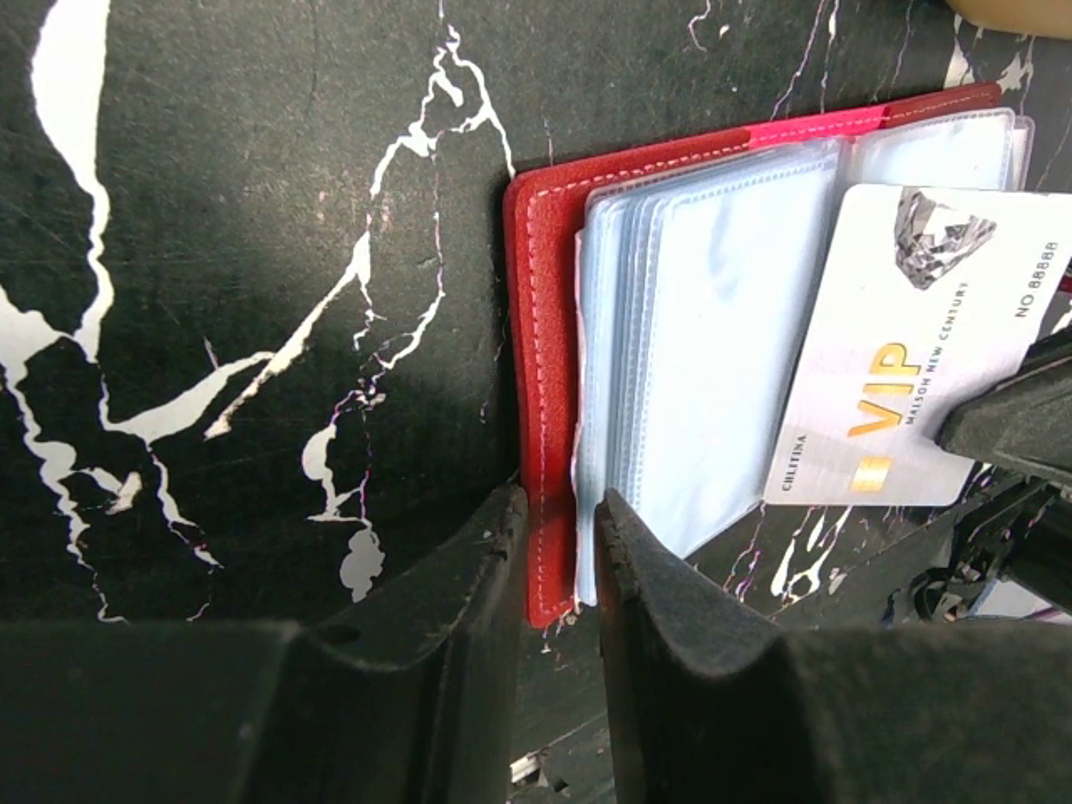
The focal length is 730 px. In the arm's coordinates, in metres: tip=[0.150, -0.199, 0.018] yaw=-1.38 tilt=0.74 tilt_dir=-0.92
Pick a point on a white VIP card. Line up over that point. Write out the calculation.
White VIP card: at (948, 258)
Going straight down, the gripper lands at: (556, 495)
Error right in the image ≈ 0.087 m
Error up in the image ≈ 0.038 m
Image right, in the arm's axes = (cos(yaw), sin(yaw)) = (cos(-1.38), sin(-1.38)) = (0.190, -0.982)
Image up, in the arm's axes = (-sin(yaw), cos(yaw)) = (0.982, 0.190)
Move = error right * image right + error up * image up = 0.087 * (0.190, -0.982) + 0.038 * (0.982, 0.190) = (0.054, -0.078) m
Target = tip + move = (0.150, -0.199) + (0.054, -0.078) = (0.204, -0.277) m
Distance to move = sqrt(0.054^2 + (-0.078)^2) = 0.095 m
Lined up before the move (within 0.02 m)? 0.095 >= 0.02, so no
